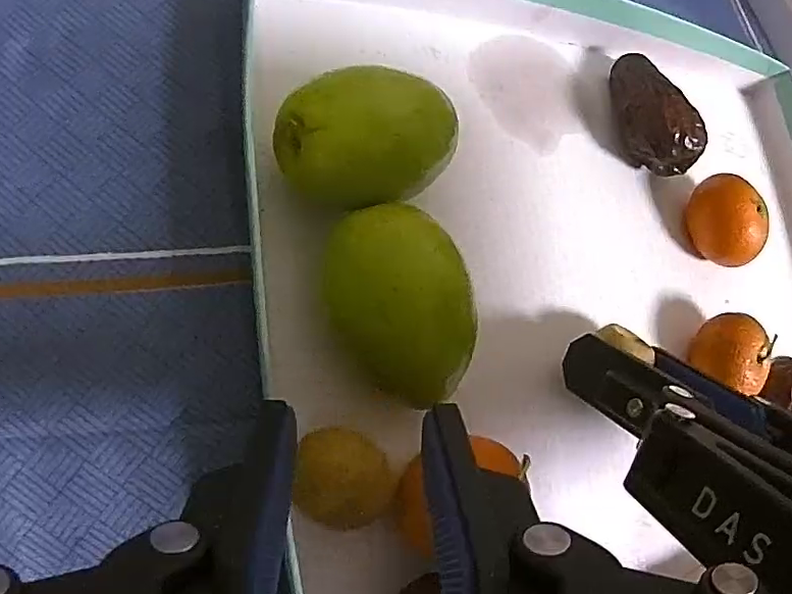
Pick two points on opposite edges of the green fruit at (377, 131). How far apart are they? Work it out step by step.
Actual size ≈ 5.0 cm
Edges: (274, 153), (456, 116)
Size in pixels = √((456 - 274)² + (153 - 116)²) = 186 px
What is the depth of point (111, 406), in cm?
14.6
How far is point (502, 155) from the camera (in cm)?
21.0
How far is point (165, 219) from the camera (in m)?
0.165
